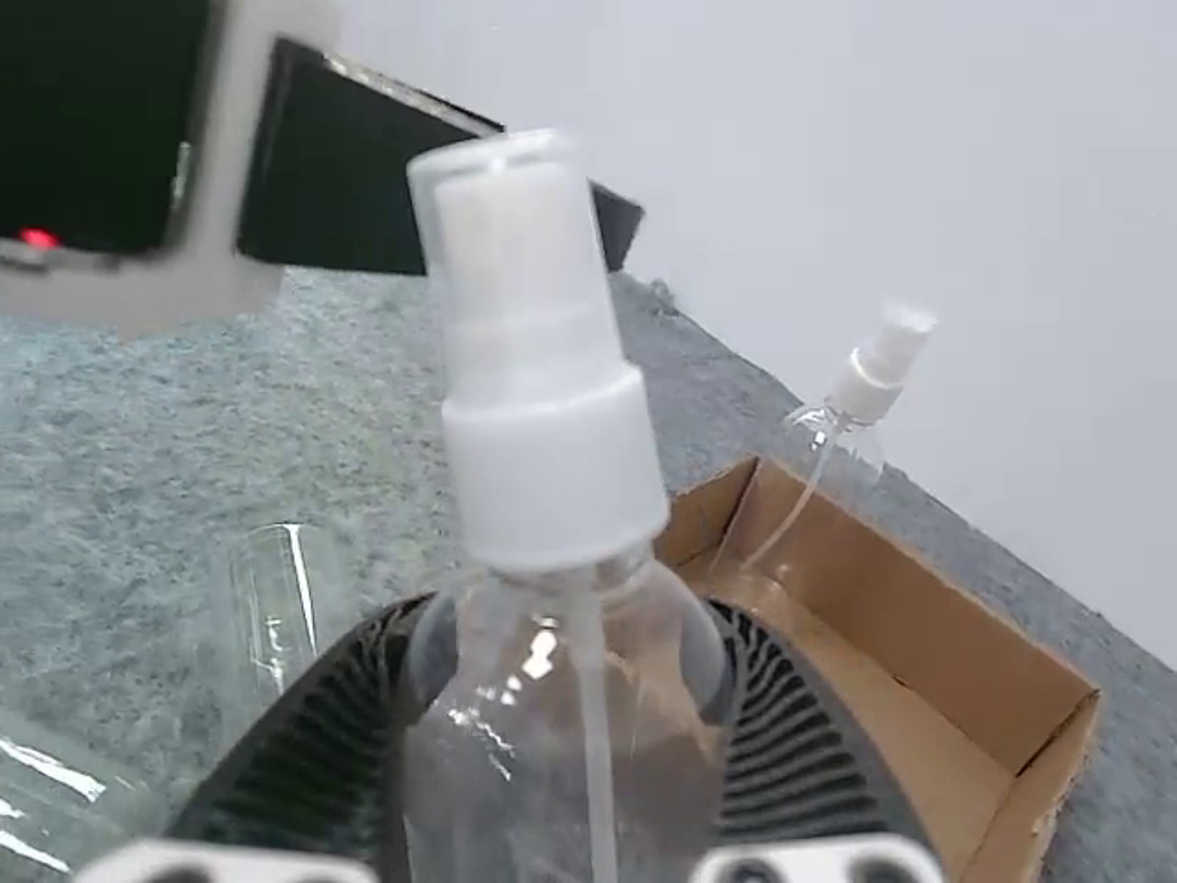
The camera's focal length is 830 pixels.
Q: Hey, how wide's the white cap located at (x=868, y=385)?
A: Approximately 19 millimeters.
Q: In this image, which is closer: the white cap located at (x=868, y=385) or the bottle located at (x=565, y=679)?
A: The bottle.
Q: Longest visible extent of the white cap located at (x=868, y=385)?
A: Approximately 43 millimeters.
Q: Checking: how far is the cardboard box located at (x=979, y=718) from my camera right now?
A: Approximately 341 millimeters.
